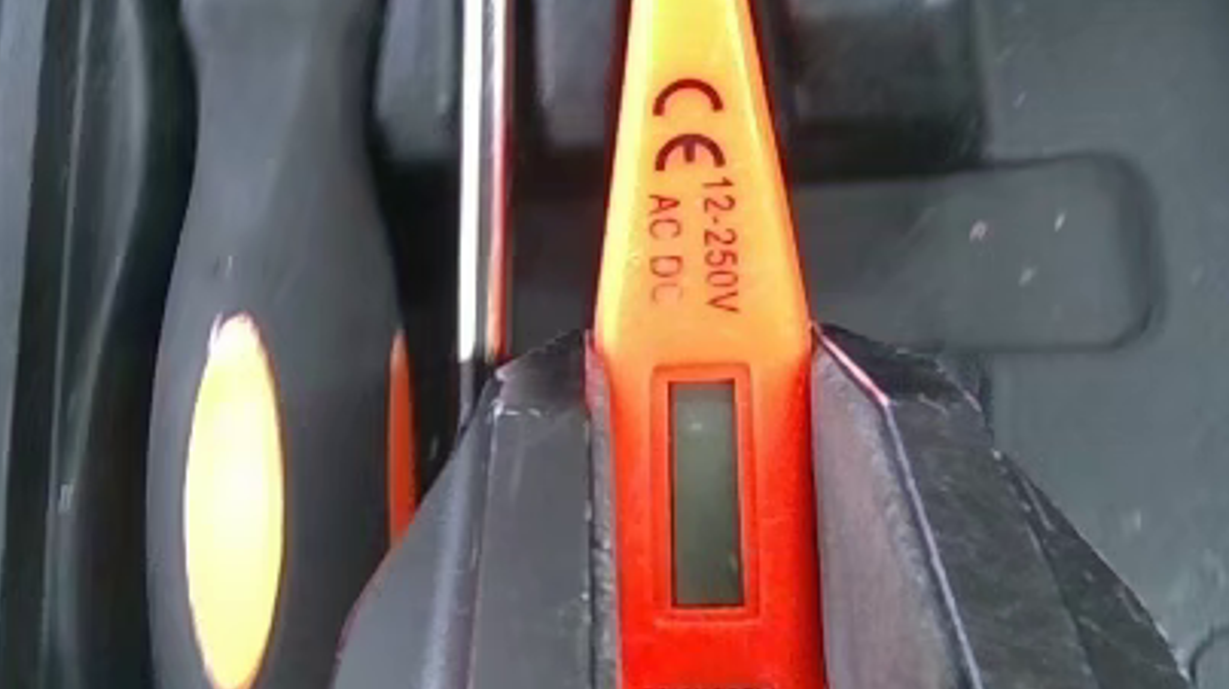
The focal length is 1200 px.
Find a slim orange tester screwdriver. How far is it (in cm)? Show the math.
Position in the image: (702, 342)
Edges: (596, 330), (809, 322)
Span in the image = sqrt((809 - 596)^2 + (330 - 322)^2) = 213 px
Actual span: about 1.7 cm
Distance = focal length * actual span / span in the image = 1200 * 1.7 / 213 = 9.6 cm
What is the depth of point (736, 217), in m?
0.095
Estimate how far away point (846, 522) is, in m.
0.079
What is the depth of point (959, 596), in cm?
6.4
